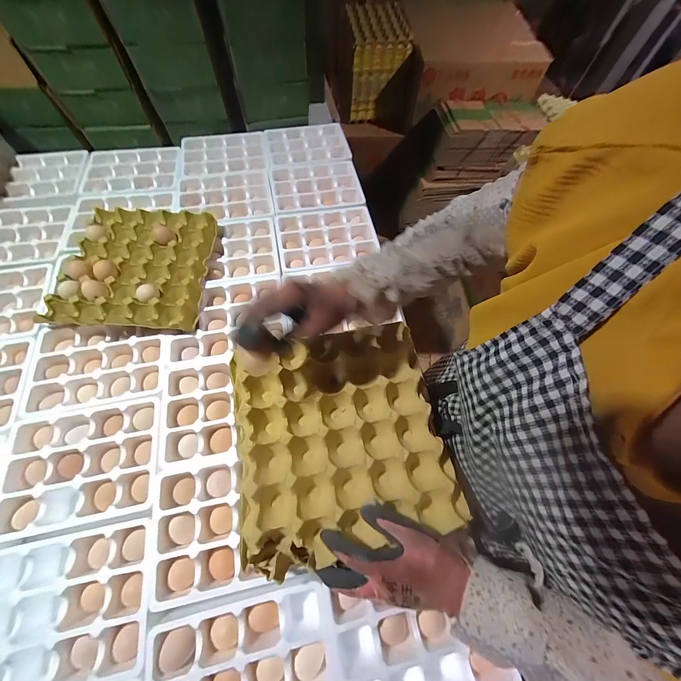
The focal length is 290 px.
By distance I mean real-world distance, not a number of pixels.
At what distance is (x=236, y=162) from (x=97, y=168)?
39.1 centimetres

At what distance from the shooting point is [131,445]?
1.693ft

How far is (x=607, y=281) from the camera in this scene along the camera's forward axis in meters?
0.181

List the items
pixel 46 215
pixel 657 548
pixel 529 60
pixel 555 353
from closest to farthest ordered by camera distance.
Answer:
1. pixel 657 548
2. pixel 555 353
3. pixel 46 215
4. pixel 529 60

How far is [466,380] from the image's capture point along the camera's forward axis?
0.949ft

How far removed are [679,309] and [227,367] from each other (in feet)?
1.938

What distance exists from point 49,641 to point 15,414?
1.165ft

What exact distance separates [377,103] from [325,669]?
2372 mm

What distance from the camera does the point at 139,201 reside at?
783mm

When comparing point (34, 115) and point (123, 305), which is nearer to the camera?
point (123, 305)

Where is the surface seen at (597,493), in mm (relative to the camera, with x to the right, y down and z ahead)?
(164, 97, 183)

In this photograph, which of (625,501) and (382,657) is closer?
(625,501)

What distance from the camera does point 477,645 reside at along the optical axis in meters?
0.255

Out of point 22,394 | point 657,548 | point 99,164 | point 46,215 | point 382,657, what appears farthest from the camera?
point 99,164

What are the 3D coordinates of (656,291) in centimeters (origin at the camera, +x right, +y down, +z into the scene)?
(17.8, -2.7, 16.2)

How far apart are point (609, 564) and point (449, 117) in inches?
83.26

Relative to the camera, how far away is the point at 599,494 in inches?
7.20

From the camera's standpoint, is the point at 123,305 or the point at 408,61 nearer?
the point at 123,305

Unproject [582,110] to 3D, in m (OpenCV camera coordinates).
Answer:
(0.179, -0.170, 0.213)

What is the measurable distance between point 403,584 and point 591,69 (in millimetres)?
2533

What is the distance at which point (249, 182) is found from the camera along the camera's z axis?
833mm

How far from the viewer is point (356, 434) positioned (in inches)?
15.70

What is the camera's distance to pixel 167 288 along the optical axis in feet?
1.963
